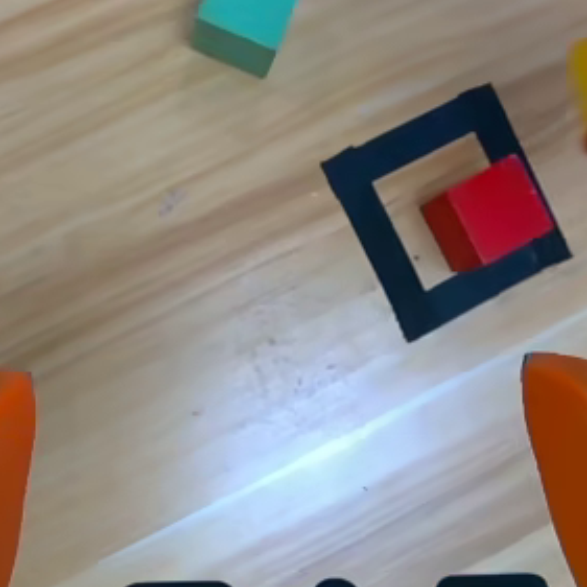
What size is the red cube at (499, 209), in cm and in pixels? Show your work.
Actual span ≈ 5.2 cm
Edges: (438, 243), (536, 190)
Span in pixels = sqrt((536 - 438)^2 + (243 - 190)^2) = 111 px
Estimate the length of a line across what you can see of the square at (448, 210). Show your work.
Actual span ≈ 10.1 cm
Edges: (405, 123), (491, 297)
Span in pixels = sqrt((491 - 405)^2 + (297 - 123)^2) = 194 px
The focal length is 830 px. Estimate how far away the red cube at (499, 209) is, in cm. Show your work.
Distance = focal length * actual span / span in pixels = 830 * 5.2 / 111 = 38.9 cm
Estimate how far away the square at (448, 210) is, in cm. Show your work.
Distance = focal length * actual span / span in pixels = 830 * 10.1 / 194 = 43.2 cm
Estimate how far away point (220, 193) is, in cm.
41.6
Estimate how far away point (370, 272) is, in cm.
42.3
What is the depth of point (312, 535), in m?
0.418
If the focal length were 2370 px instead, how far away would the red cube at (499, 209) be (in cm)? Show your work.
Distance = focal length * actual span / span in pixels = 2370 * 5.2 / 111 = 111.0 cm
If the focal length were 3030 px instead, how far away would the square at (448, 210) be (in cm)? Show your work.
Distance = focal length * actual span / span in pixels = 3030 * 10.1 / 194 = 157.7 cm
